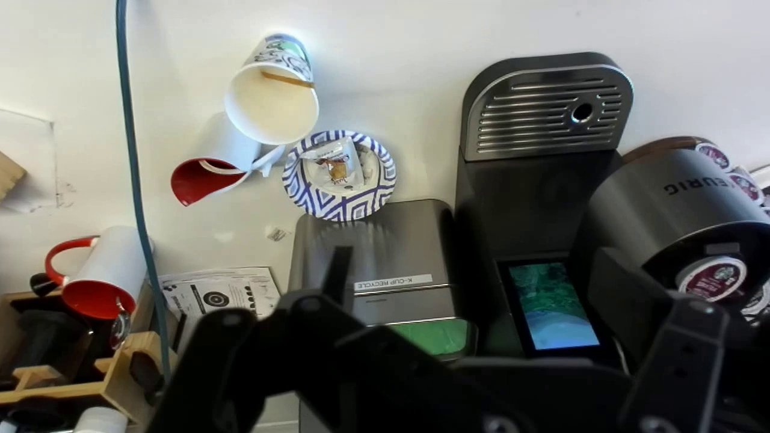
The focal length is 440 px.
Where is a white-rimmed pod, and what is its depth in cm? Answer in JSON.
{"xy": [711, 279], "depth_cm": 34.1}
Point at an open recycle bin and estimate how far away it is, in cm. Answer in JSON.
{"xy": [385, 241], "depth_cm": 61.1}
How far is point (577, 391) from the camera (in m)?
0.088
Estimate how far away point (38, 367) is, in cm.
64.1
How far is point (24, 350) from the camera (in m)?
0.716
